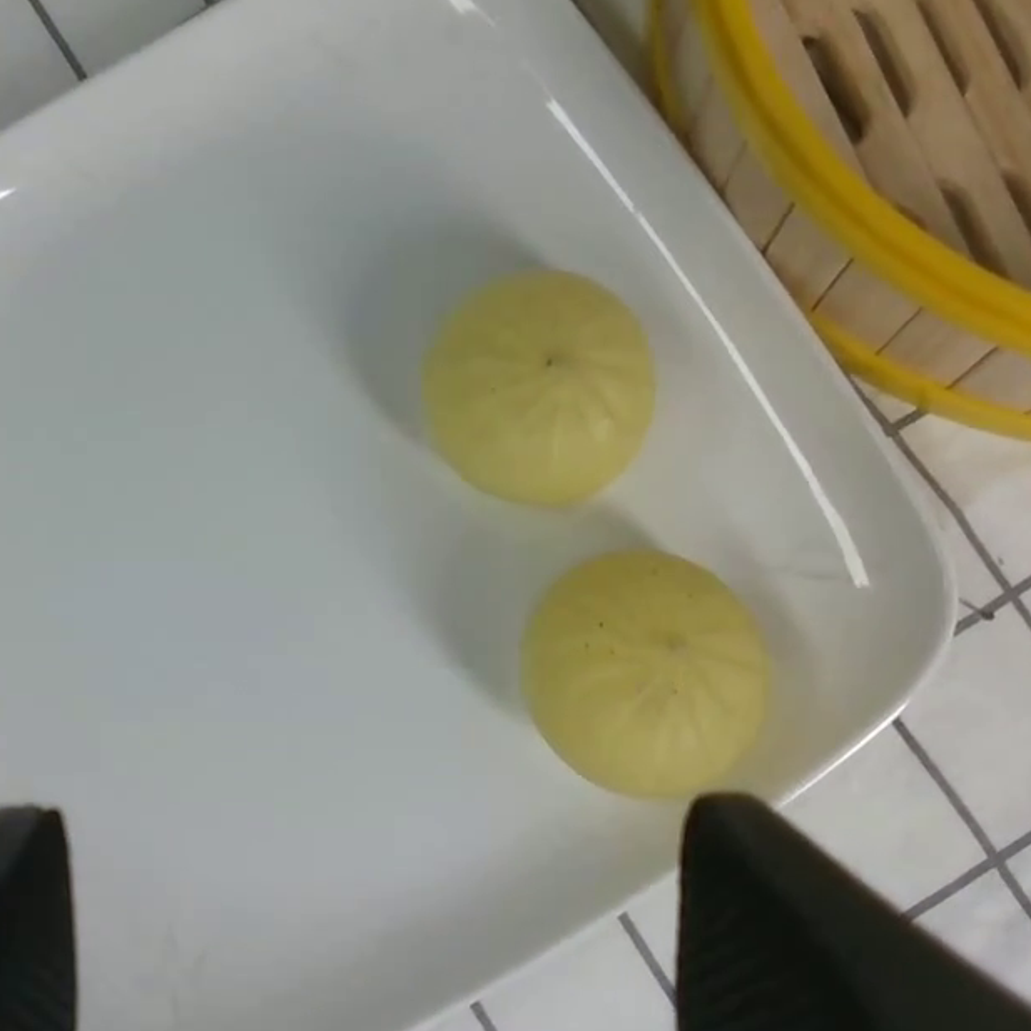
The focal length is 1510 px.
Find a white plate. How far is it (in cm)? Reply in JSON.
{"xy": [166, 589], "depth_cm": 38.5}
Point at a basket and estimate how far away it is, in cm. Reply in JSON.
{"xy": [1013, 121], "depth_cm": 36.2}
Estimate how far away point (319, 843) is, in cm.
36.7
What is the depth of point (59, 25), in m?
0.431
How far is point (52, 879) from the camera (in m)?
0.117
